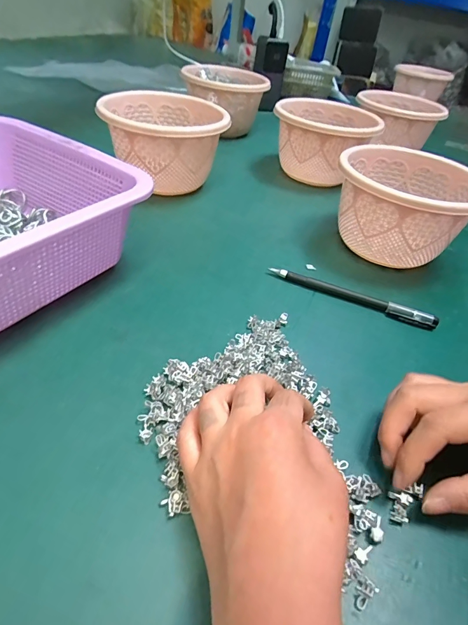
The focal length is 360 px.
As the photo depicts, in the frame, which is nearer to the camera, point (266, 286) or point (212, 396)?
point (212, 396)

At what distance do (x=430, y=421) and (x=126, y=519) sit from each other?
6.50 inches

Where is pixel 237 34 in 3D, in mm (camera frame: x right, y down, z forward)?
(10, -770, 1008)

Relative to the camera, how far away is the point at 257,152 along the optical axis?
59.7 centimetres

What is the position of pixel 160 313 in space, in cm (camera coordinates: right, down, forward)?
(-6.0, 0.1, 29.5)

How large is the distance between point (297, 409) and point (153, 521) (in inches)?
3.64

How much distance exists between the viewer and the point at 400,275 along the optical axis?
38.2 cm

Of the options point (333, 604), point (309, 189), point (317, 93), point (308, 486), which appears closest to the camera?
point (333, 604)

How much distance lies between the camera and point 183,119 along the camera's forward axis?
1.556ft

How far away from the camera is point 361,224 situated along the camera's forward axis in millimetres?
358

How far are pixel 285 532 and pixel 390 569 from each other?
0.291 feet

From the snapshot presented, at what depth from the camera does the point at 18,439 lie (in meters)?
0.204

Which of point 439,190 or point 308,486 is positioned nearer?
point 308,486

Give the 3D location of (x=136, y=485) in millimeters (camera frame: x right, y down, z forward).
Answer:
(-53, 93, 196)

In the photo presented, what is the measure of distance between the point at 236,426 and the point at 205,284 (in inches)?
7.14

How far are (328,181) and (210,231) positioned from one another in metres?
0.213

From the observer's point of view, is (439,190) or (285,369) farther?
(439,190)

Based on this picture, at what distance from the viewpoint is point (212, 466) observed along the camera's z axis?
167 millimetres

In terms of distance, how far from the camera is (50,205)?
0.351 meters

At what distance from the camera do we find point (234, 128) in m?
0.615

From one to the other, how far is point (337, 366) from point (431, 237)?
0.548ft

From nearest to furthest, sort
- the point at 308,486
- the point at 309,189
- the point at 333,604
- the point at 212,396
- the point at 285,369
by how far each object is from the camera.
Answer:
the point at 333,604
the point at 308,486
the point at 212,396
the point at 285,369
the point at 309,189

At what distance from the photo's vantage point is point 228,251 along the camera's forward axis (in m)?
0.378
